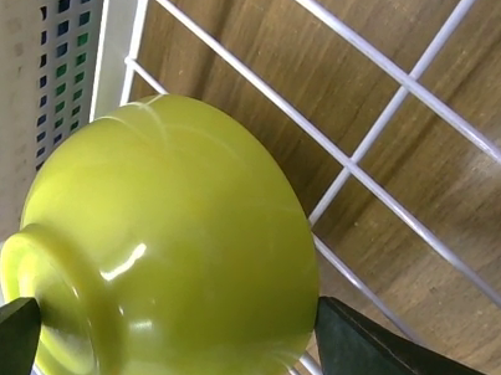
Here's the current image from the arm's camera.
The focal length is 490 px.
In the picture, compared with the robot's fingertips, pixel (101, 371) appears lower.
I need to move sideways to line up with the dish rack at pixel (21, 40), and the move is 62 mm to the left.
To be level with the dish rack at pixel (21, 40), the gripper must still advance 102 mm.
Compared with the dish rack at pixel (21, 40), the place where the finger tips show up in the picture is lower.
